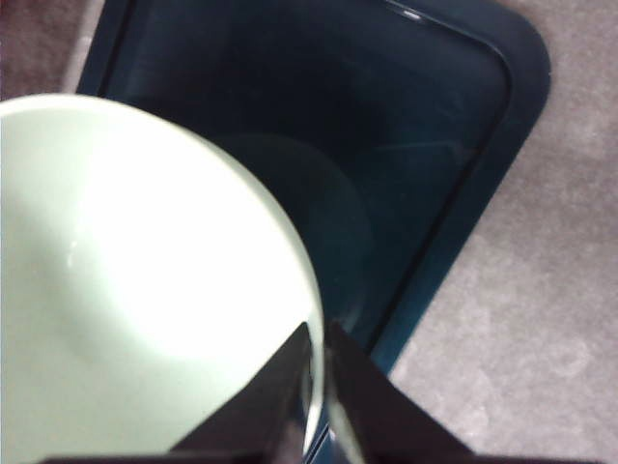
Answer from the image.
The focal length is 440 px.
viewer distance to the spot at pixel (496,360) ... 16 centimetres.
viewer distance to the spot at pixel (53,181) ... 14 centimetres.
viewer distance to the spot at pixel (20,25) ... 18 centimetres.
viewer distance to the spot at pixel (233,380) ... 15 centimetres.
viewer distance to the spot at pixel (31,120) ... 12 centimetres.
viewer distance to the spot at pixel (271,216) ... 10 centimetres.
